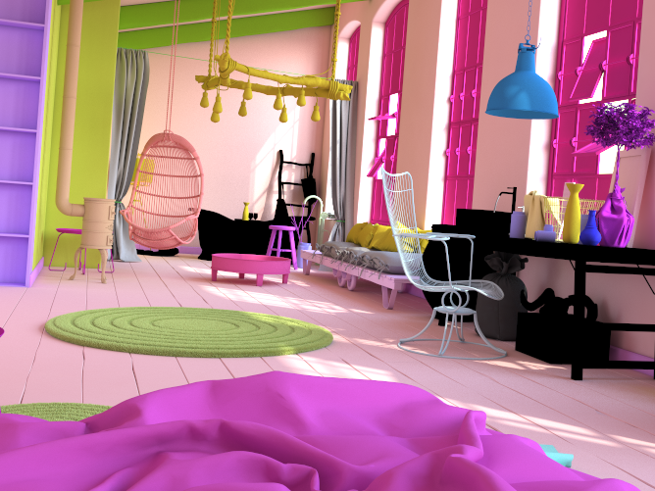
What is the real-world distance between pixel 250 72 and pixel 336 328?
11.2 feet

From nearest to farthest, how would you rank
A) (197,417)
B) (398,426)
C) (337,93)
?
(197,417), (398,426), (337,93)

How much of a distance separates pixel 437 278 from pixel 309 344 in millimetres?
2166

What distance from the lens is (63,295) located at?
7.60 metres

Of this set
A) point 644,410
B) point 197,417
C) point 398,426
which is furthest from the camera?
point 644,410

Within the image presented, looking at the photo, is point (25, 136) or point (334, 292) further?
point (334, 292)

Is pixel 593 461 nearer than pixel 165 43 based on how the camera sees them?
Yes

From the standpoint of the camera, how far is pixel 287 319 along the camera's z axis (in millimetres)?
6630

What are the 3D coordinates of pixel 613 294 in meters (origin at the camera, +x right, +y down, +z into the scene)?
(2.01, 0.35, 5.99)

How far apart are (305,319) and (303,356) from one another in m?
1.66

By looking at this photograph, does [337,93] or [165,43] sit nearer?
[337,93]

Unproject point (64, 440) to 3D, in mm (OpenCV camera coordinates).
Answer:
(-518, 385, 1783)

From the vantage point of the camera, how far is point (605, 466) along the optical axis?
11.1ft

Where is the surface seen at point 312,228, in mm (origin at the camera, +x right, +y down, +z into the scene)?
(-240, -275, 14245)

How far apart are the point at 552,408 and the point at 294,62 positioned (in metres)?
10.5

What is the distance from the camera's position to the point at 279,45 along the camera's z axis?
13.9 meters

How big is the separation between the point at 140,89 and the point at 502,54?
17.9ft

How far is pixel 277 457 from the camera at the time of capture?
6.20 ft

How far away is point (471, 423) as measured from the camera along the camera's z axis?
6.74ft

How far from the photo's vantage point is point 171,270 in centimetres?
1060

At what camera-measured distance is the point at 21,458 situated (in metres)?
1.71

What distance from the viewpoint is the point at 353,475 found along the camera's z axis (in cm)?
180

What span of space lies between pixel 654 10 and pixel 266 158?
29.2ft
